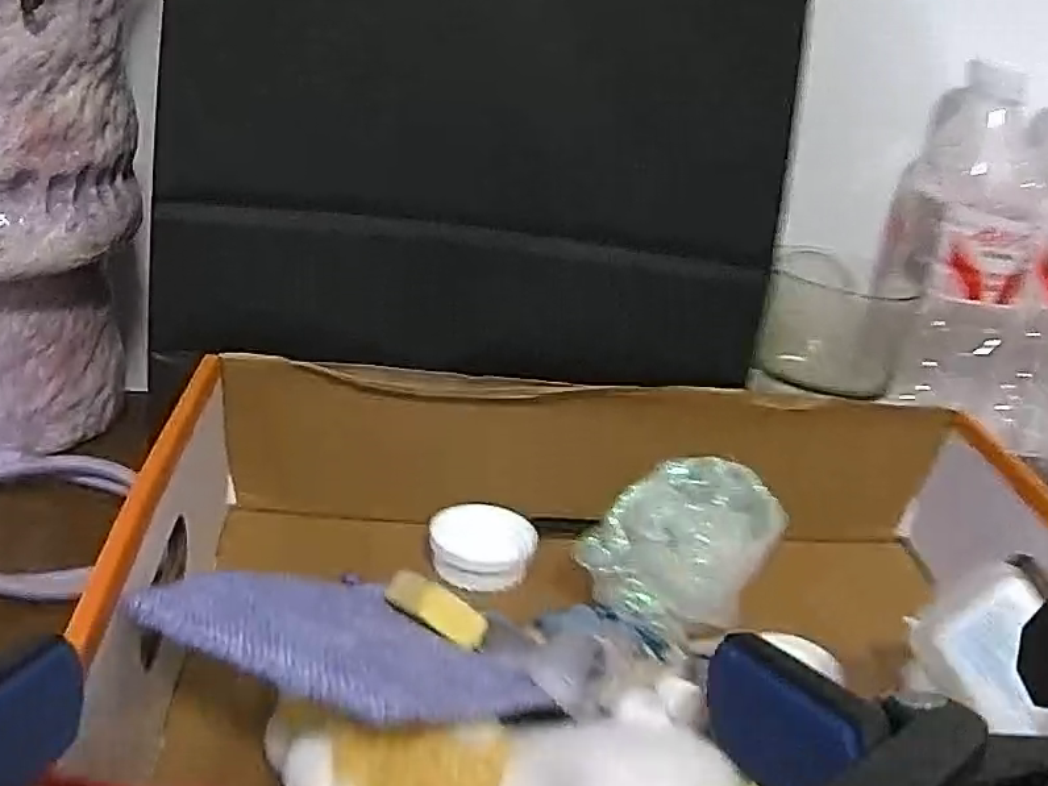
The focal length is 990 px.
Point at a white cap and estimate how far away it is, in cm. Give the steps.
Position in the image: (481, 545)
Opposite edges: (428, 550), (536, 550)
Size in pixels = 536 - 428 = 108 px
Real size ≈ 4.2 cm
Distance = focal length * real size / size in pixels = 990 * 4.2 / 108 = 38.5 cm
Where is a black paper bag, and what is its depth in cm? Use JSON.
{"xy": [485, 70], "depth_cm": 36.2}
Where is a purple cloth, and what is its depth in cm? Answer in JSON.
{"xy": [327, 637], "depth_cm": 24.1}
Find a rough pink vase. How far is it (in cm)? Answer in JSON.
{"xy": [4, 188], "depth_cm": 37.8}
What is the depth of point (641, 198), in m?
0.371
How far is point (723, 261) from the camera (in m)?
0.374
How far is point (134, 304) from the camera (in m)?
0.496
